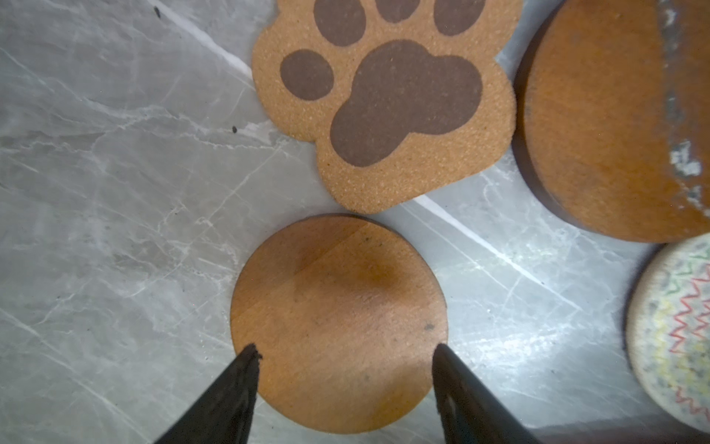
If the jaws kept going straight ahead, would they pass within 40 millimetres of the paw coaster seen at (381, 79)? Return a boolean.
false
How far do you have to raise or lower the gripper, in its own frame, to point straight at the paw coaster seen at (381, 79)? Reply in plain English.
The up/down move of the end effector in its own frame that lines it up with the paw coaster seen at (381, 79) is 89 millimetres up.
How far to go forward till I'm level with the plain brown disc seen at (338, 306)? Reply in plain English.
Depth-wise, along the approach, the plain brown disc seen at (338, 306) lies in front of the fingers by 31 millimetres.
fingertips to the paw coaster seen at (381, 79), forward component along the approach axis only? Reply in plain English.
The fingertips would come level with the paw coaster seen at (381, 79) after a forward move of 63 millimetres.
